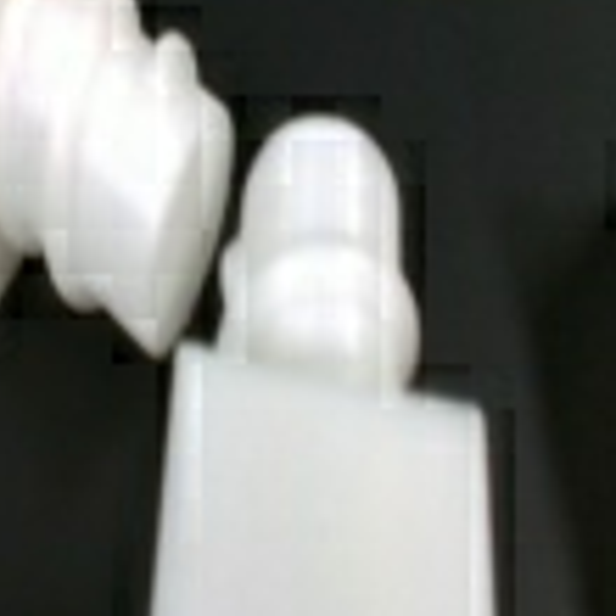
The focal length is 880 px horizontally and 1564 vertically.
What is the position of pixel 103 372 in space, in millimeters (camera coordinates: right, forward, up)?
(-28, 119, -5)

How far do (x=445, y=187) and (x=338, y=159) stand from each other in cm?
3.9

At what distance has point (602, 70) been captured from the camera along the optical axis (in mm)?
155

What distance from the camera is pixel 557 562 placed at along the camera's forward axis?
119 mm

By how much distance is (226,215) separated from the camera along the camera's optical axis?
131 millimetres

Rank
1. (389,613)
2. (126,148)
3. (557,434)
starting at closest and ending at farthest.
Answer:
(389,613), (126,148), (557,434)

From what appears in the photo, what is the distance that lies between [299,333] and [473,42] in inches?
2.69

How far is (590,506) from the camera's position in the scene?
4.82 inches

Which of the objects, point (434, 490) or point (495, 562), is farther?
point (495, 562)

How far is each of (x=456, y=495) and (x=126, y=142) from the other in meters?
0.04

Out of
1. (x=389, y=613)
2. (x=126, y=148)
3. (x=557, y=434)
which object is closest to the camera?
(x=389, y=613)

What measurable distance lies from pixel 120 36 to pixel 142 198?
0.01 meters

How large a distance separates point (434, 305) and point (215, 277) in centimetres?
3.2

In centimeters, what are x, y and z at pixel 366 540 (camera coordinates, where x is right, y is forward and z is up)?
(0.5, 8.3, -1.2)

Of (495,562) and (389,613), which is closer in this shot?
(389,613)

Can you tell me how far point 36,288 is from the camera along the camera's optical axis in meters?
0.12

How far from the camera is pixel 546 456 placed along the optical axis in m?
0.12

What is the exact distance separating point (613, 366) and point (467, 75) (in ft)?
0.12

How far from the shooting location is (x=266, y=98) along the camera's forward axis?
143mm

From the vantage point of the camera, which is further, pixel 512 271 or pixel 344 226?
pixel 512 271

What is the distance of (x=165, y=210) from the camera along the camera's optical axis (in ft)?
0.33

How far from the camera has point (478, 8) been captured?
0.16 metres

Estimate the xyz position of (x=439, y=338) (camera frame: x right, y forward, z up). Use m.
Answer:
(0.019, 0.130, -0.003)
